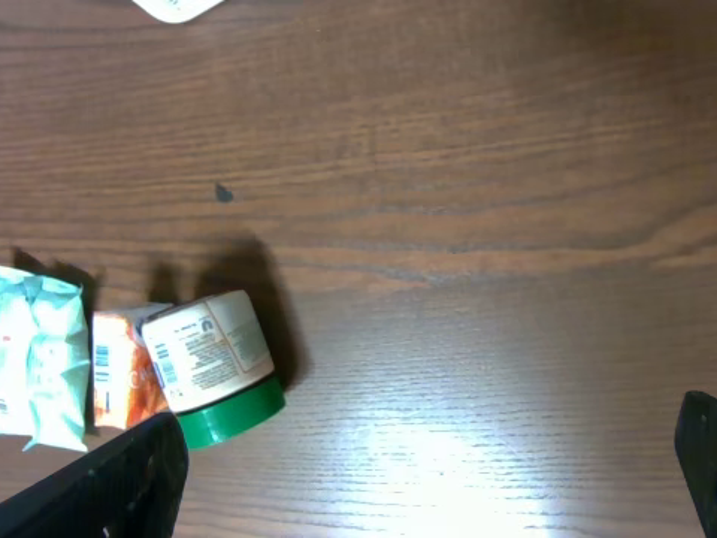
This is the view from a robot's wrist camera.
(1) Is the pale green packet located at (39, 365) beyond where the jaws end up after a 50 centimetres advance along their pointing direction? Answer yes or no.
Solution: no
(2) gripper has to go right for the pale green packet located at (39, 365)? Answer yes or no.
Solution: no
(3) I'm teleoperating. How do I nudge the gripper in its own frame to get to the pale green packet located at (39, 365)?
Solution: 27.4 centimetres left, then 13.7 centimetres down, then 21.1 centimetres forward
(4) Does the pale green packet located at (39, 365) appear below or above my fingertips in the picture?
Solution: above
